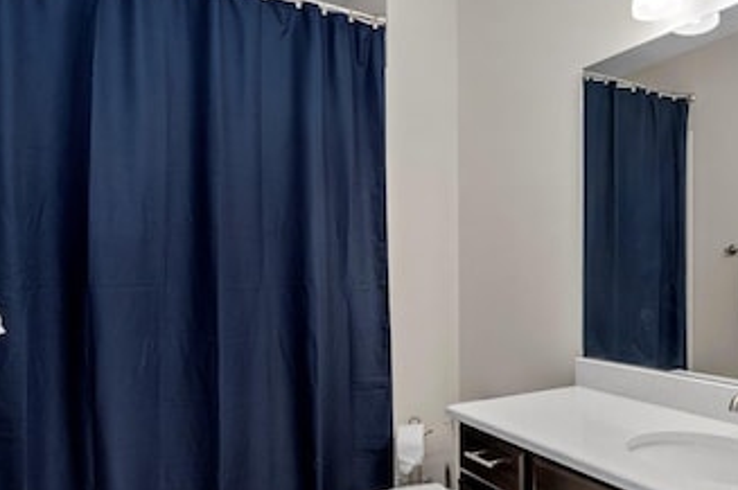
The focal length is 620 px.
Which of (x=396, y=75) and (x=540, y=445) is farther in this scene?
(x=396, y=75)

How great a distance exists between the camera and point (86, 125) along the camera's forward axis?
2.36 m

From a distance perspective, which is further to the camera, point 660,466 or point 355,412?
point 355,412

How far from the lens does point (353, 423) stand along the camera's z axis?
2.57 metres

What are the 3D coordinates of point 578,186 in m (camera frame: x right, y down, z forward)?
(0.73, -0.20, 2.04)

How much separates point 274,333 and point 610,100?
151 cm

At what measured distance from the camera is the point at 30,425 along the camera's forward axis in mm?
2237

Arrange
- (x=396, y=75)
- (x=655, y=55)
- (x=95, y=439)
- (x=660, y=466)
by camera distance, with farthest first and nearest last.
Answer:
(x=396, y=75), (x=95, y=439), (x=655, y=55), (x=660, y=466)

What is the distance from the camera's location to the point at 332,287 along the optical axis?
2576 millimetres

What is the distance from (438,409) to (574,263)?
101 centimetres

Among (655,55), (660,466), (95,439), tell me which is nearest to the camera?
(660,466)

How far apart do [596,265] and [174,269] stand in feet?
4.93

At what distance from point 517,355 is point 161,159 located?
1481 millimetres

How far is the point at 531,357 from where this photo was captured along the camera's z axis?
87.9 inches

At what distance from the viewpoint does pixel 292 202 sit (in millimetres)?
2574

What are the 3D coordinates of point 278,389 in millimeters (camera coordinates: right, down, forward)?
(-322, 562, 2496)

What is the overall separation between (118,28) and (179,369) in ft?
3.97

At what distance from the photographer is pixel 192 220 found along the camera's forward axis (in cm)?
247

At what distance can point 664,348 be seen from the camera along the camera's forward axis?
5.59 ft

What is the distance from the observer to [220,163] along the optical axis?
2.47 metres

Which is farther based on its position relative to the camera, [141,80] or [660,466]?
[141,80]

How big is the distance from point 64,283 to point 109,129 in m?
0.54

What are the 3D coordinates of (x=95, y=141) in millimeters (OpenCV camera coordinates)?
(-876, -341, 2330)
